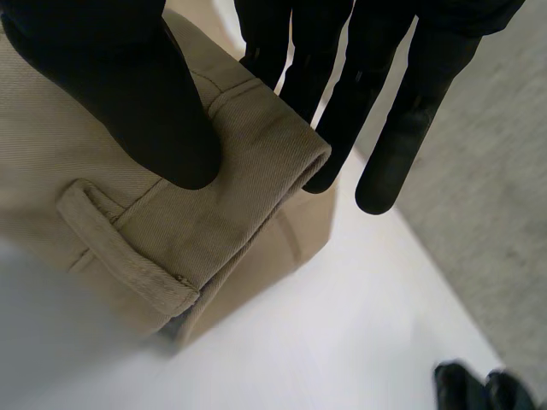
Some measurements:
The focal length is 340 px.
Compare the depth of the spot at column 308, row 382 and the spot at column 512, row 102. Which is farther?
the spot at column 512, row 102
Depth-wise, which is further back, the spot at column 421, row 280 or the spot at column 232, row 328?
the spot at column 421, row 280
Which object lies further away from the lens, the spot at column 383, row 373 or the spot at column 377, row 268?
the spot at column 377, row 268
what depth is the spot at column 502, row 114 at
approx. 47.6 centimetres
